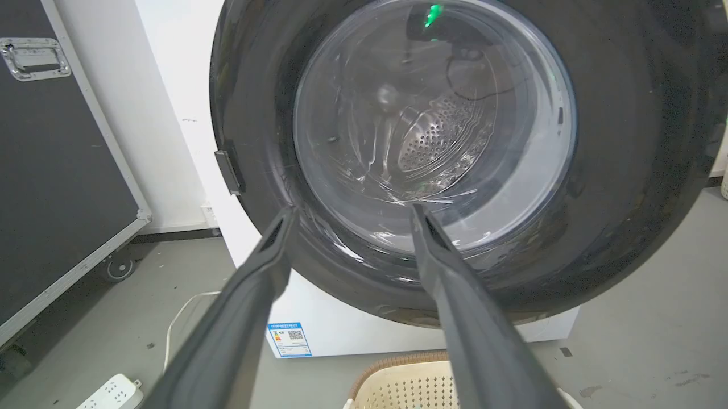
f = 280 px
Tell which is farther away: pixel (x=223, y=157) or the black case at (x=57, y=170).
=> the black case at (x=57, y=170)
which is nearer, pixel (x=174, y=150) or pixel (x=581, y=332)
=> pixel (x=581, y=332)
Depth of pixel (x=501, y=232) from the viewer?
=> 417 mm
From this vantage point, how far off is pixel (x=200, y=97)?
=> 340 mm
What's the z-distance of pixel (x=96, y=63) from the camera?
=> 816 mm
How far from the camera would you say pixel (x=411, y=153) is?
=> 405 mm
